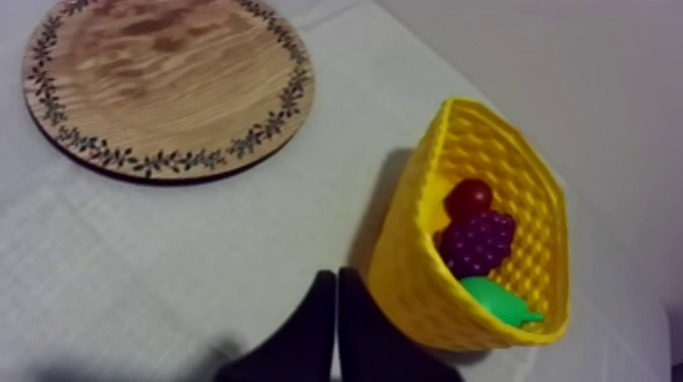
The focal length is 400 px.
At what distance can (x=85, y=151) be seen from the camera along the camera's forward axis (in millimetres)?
252

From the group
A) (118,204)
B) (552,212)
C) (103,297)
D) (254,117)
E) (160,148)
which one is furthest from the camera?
(552,212)

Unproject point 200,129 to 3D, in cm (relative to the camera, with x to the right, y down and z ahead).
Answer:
(-13.0, -5.4, 31.9)

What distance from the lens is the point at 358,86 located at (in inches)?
18.13

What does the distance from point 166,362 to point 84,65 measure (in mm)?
271

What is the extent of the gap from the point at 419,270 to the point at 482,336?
72 millimetres

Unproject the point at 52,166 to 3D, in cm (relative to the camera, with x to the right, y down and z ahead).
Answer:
(-23.3, -2.1, 24.1)

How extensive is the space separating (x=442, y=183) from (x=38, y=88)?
423 mm

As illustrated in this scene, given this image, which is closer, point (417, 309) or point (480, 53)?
point (417, 309)

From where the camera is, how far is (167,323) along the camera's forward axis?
23.7 cm

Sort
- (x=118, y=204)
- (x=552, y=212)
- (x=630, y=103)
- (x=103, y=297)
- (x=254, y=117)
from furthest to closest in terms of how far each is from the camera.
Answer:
(x=630, y=103), (x=552, y=212), (x=254, y=117), (x=118, y=204), (x=103, y=297)

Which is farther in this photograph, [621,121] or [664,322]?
[664,322]

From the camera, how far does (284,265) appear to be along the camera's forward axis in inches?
11.93

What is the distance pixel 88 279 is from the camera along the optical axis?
22.1 centimetres

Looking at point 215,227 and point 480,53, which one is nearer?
point 215,227

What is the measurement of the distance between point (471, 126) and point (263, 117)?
0.205m

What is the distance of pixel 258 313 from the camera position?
10.77 inches

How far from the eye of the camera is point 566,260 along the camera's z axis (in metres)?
0.333

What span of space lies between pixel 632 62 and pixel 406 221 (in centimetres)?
50.2

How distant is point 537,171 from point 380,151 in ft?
0.563

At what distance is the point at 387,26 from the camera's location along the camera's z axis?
0.574m

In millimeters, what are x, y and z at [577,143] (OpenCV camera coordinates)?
(381, -83, 587)

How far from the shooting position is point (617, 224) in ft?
2.043
